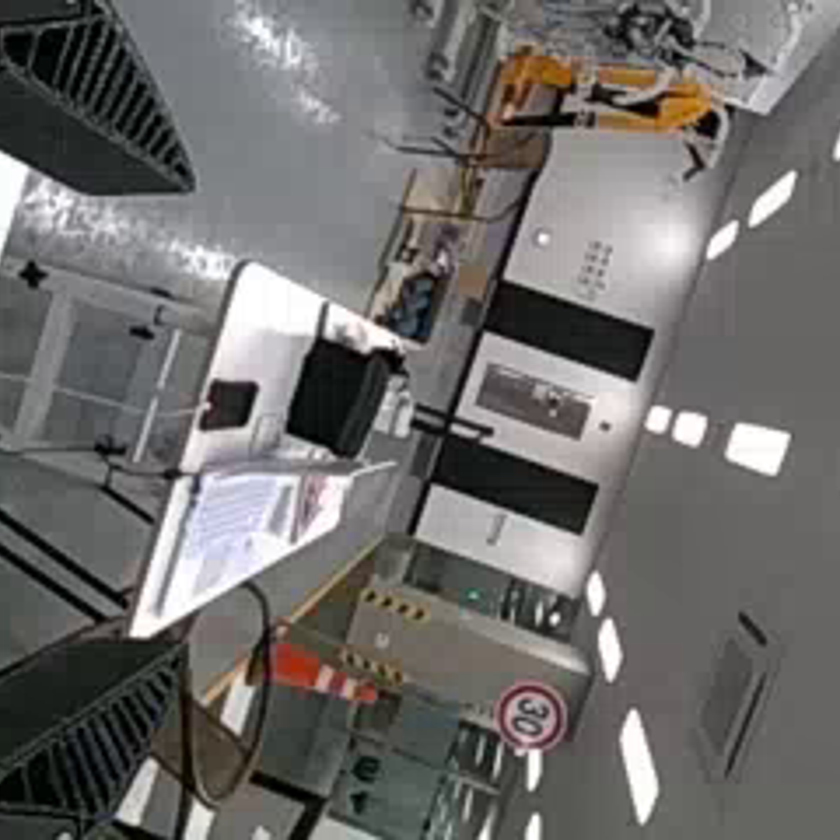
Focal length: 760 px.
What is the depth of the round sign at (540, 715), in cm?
511.6
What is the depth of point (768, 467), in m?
4.725
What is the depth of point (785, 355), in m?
5.098
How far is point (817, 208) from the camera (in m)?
5.505
